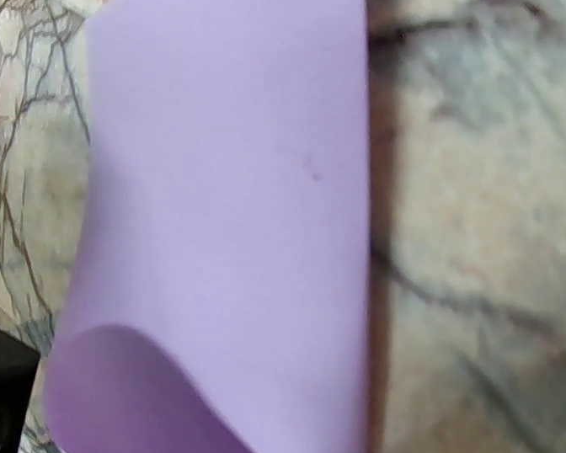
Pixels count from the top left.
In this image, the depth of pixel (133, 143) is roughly 12.8 cm.
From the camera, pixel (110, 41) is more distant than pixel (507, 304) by 6.5 cm.
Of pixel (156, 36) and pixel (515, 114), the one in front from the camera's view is pixel (515, 114).
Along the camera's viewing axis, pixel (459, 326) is 7.3 cm out.
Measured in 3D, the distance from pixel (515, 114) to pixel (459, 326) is 2.9 cm.
